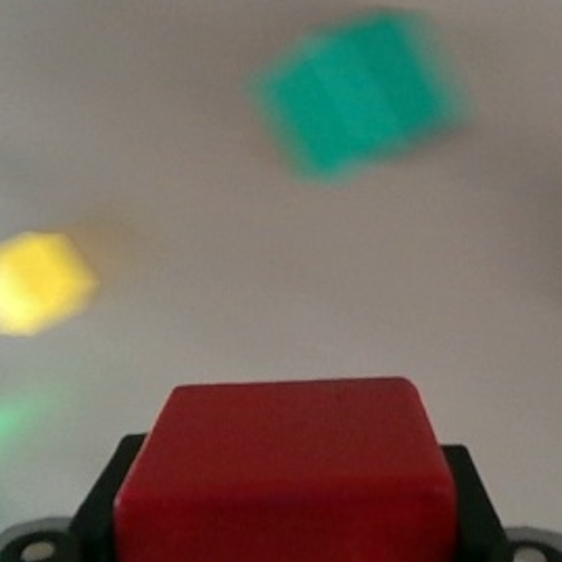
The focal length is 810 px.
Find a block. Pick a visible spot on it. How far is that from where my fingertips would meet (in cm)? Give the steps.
Where the fingertips would meet: pixel (303, 481), depth: about 16.4 cm
Block: pixel (289, 508), depth: about 12.2 cm
Forward = object depth - fingertip depth = 12.2 - 16.4 = -4.2 cm
Right of the fingertips: about 0.1 cm
Down from the fingertips: about -1.1 cm
Total distance = sqrt(forward^2 + right^2 + down^2) = sqrt((-4.2)^2 + 0.1^2 + (-1.1)^2) = 4.3 cm
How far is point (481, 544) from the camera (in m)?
0.120
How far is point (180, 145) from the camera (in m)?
0.460
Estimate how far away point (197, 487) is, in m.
0.123
